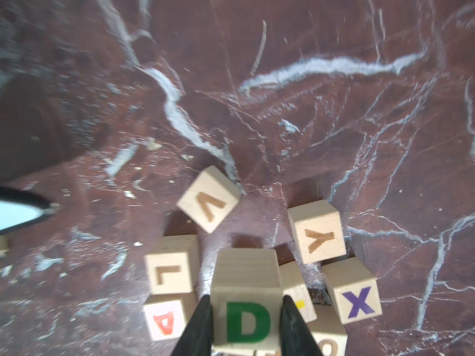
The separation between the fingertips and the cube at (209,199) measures 6.6 cm.
